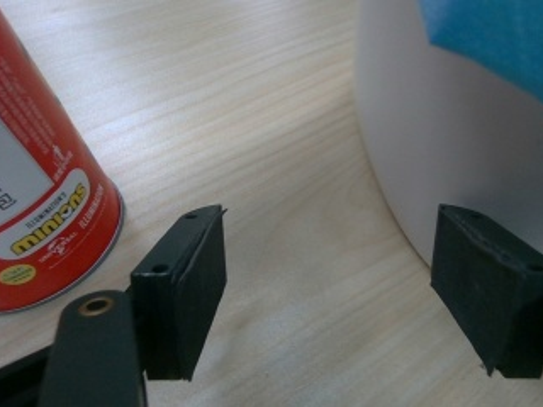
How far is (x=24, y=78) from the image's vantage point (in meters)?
0.100

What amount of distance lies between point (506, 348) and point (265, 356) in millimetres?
75

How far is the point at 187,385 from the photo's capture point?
11.8 centimetres

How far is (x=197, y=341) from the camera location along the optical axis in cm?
8.0

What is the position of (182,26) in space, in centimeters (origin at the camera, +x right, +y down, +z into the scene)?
(-5.8, -11.8, 24.9)

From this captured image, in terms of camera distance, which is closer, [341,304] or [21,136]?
[21,136]

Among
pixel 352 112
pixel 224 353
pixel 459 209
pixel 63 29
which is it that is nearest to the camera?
pixel 459 209

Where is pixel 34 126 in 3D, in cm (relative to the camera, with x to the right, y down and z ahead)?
(-6.4, -2.1, 10.5)

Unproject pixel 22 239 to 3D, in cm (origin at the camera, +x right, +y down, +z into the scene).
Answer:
(-7.3, 1.1, 11.4)

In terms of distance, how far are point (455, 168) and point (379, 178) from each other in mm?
66

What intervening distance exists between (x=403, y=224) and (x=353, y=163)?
39 millimetres

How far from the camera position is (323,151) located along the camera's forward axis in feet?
0.569

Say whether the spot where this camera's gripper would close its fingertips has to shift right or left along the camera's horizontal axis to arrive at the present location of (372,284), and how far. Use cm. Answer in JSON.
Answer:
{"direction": "right", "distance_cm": 1.8}

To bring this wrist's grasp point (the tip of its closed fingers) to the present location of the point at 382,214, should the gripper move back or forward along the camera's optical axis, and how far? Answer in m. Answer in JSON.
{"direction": "forward", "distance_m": 0.039}

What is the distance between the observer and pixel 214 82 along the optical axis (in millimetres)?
209

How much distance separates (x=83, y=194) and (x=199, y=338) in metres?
0.073

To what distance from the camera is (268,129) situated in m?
0.184

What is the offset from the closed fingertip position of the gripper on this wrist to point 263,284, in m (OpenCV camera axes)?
(-0.022, 0.022, 0.024)

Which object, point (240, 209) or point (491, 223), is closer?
point (491, 223)

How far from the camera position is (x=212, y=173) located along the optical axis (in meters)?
0.169

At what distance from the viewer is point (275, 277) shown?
0.138 meters

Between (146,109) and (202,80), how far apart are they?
0.035 meters

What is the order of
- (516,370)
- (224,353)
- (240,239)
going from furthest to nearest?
1. (240,239)
2. (224,353)
3. (516,370)

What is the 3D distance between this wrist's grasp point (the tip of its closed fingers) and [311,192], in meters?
0.049

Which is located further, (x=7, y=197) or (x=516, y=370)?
(x=7, y=197)

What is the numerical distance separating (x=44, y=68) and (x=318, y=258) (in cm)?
19.8

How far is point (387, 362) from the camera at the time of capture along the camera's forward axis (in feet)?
0.386
